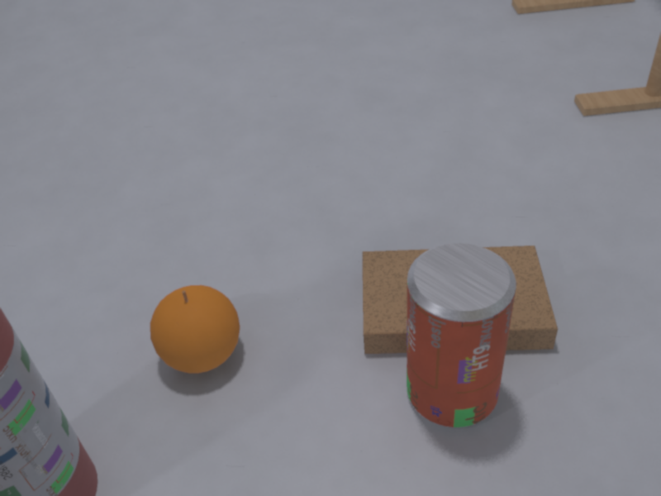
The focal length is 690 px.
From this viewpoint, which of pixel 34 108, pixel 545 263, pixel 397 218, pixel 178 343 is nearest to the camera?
pixel 178 343

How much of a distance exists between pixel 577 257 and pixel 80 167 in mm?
517

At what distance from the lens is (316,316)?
571mm

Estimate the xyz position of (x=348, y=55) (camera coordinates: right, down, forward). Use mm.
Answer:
(23, -246, 889)

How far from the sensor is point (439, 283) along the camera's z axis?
0.422 m

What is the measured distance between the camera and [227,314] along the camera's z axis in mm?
514

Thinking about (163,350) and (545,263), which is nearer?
(163,350)

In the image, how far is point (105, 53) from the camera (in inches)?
37.13

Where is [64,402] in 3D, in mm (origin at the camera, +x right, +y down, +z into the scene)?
(-203, 117, 527)

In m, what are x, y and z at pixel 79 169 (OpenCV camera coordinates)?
(-0.271, -0.084, 0.748)

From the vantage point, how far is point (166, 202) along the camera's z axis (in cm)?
69.5

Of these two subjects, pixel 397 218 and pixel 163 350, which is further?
pixel 397 218

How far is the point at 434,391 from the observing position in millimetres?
460

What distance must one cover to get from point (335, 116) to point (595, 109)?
0.928 feet

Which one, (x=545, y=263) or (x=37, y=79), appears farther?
(x=37, y=79)

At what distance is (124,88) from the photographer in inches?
34.20

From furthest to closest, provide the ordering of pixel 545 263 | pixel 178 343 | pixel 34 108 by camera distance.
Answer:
pixel 34 108 → pixel 545 263 → pixel 178 343

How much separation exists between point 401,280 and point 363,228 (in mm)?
101

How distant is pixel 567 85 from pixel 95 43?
632 mm

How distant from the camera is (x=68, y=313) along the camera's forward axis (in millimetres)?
594

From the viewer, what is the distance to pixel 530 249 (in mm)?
574

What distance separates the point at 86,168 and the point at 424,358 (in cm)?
47.2

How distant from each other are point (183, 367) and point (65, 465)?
108 mm
